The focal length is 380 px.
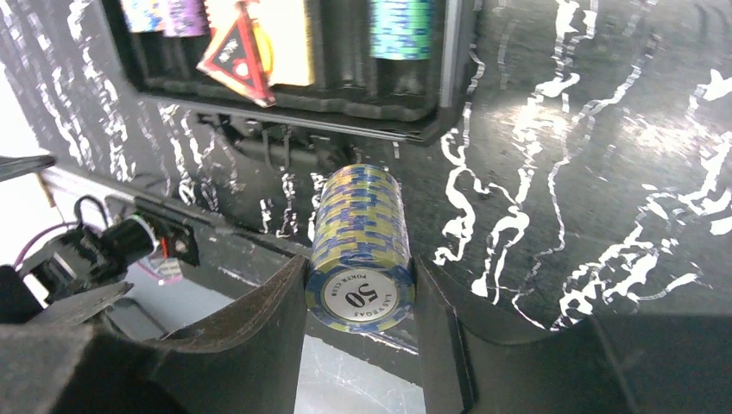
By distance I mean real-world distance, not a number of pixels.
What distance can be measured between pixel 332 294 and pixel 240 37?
21.5cm

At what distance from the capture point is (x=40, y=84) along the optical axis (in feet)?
1.750

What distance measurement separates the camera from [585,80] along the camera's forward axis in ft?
0.726

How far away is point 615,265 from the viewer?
0.864 feet

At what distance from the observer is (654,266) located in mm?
251

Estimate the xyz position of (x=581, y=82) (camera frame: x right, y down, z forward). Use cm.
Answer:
(12.9, -7.7, 22.3)

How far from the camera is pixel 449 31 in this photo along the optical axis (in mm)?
198

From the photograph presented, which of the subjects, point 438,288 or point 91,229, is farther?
point 91,229

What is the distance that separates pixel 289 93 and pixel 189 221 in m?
0.312

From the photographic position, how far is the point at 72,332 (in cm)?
3.3

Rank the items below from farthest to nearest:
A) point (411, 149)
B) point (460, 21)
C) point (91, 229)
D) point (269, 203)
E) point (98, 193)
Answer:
1. point (98, 193)
2. point (91, 229)
3. point (269, 203)
4. point (411, 149)
5. point (460, 21)

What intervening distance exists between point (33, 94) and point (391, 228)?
2.236 ft

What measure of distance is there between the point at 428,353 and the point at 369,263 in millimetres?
33

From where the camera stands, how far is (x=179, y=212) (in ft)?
1.679

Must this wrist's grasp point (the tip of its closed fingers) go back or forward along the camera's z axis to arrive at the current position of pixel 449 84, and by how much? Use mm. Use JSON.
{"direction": "forward", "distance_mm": 61}

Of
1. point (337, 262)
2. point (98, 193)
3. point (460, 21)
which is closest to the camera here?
point (337, 262)

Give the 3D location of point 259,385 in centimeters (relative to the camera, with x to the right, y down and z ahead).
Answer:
(-2.2, 3.7, 7.8)

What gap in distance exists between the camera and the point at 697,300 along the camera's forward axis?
24.8cm

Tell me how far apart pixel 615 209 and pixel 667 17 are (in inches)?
4.45

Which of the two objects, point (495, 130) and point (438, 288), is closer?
point (438, 288)

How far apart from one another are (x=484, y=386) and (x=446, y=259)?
27.6 centimetres

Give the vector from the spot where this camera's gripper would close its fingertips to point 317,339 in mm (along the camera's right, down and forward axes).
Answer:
(-57, 151, 341)

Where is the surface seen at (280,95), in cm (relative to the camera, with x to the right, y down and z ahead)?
(-6.5, -8.7, 28.2)

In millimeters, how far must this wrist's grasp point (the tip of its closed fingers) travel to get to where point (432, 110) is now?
128

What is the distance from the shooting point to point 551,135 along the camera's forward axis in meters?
0.244

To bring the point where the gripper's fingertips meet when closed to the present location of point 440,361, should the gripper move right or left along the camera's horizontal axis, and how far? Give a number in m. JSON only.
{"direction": "right", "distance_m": 0.027}
